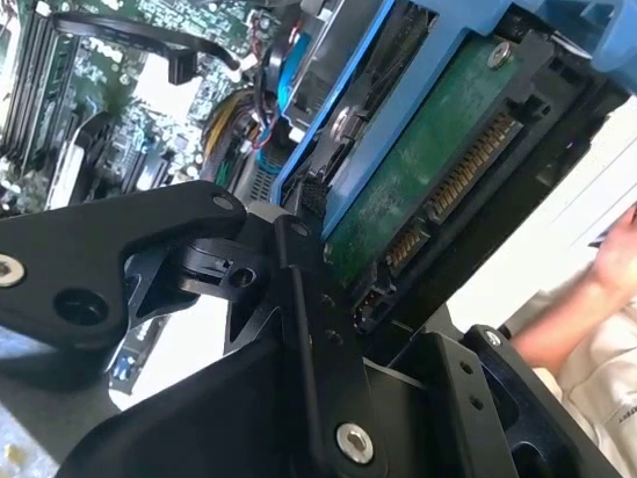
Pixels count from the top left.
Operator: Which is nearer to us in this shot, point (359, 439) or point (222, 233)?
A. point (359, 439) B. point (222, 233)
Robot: A
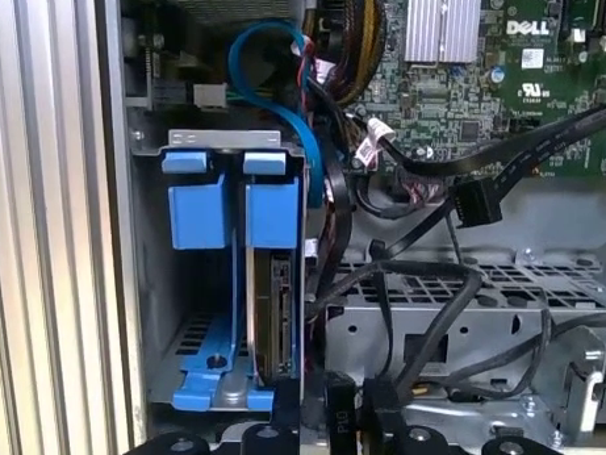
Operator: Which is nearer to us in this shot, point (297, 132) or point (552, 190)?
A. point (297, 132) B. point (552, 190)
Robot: A
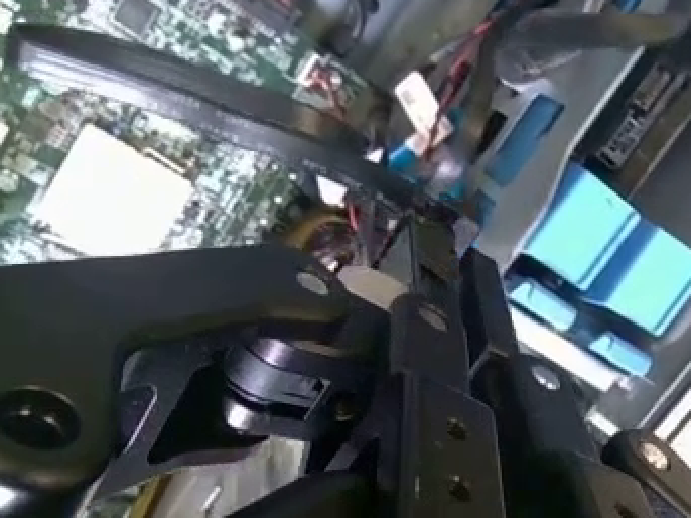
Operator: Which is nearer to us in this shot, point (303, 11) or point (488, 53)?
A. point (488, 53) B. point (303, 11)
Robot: A
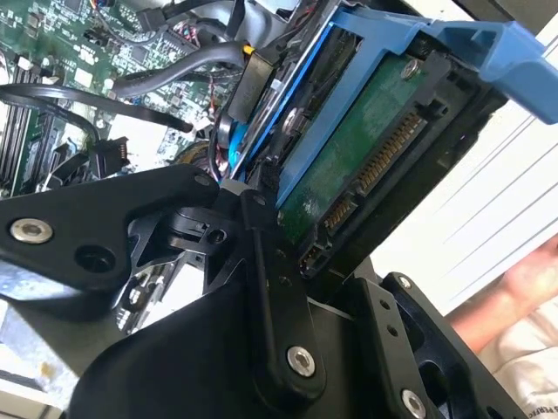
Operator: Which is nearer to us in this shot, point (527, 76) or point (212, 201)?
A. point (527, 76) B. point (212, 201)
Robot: A
